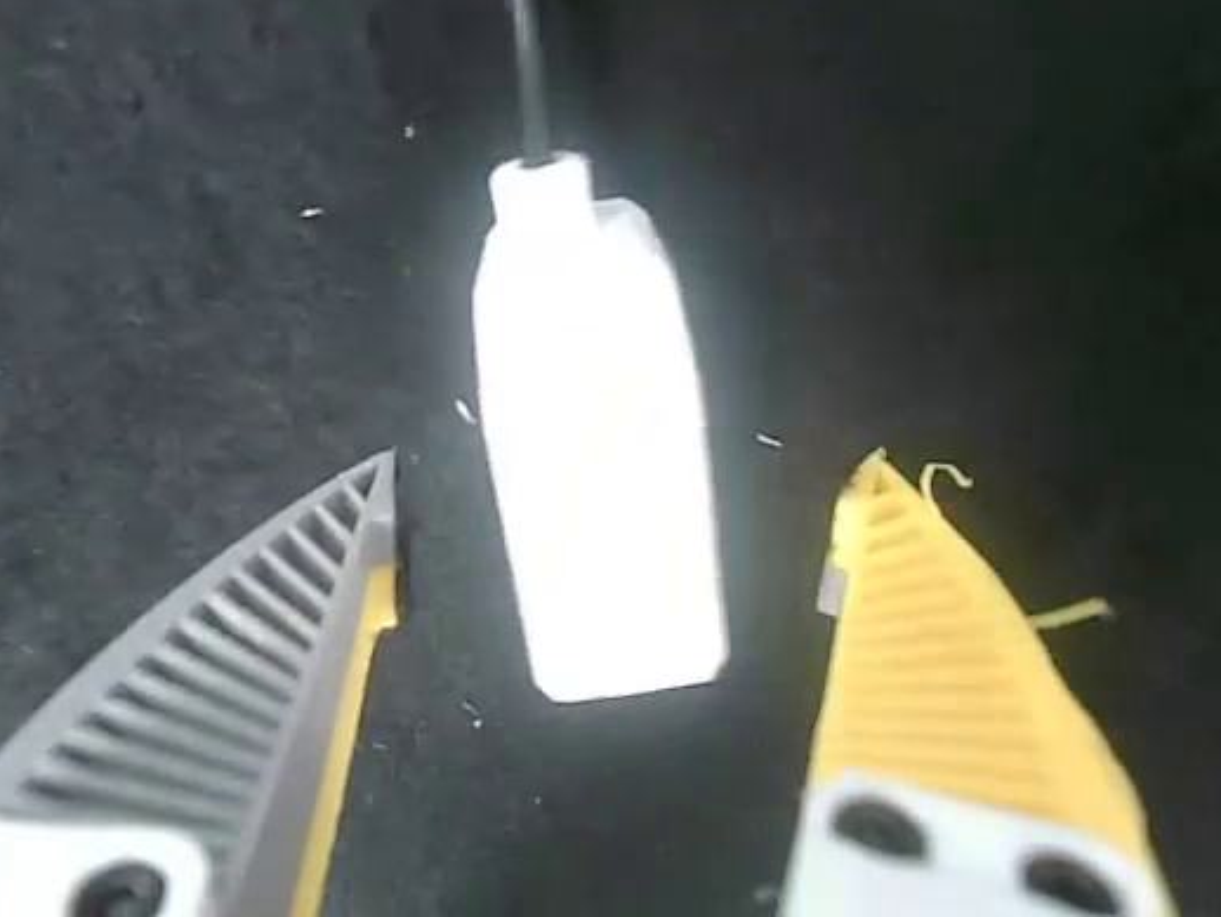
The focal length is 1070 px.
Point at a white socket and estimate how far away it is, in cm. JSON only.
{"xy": [595, 470], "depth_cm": 11.8}
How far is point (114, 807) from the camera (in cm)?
7.9
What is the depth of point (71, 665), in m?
0.151
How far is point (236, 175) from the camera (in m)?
0.128
